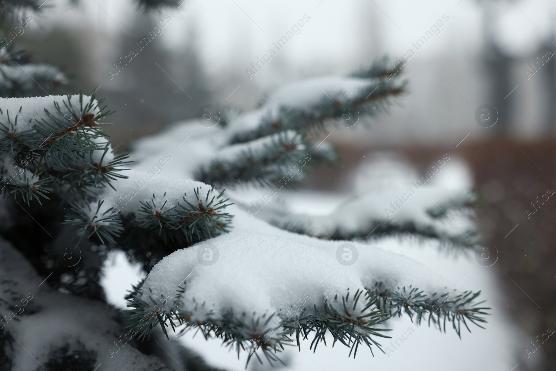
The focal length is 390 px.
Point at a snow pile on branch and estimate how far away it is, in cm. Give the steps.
Location: (291, 290)
Edges: (141, 287), (477, 292)
Size in pixels = √((477 − 141)² + (292 − 287)²) = 336 px
Physical size ≈ 27.5 cm
Depth = focal length × physical size / size in pixels = 390 × 27.5 / 336 = 31.9 cm
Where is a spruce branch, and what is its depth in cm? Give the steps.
Location: (309, 320)
Edges: (128, 326), (487, 312)
Size in pixels = √((487 − 128)² + (326 − 312)²) = 359 px
Physical size ≈ 28.5 cm
Depth = focal length × physical size / size in pixels = 390 × 28.5 / 359 = 31.0 cm
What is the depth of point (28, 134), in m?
0.301
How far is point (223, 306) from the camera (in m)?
0.289
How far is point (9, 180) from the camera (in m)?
0.312
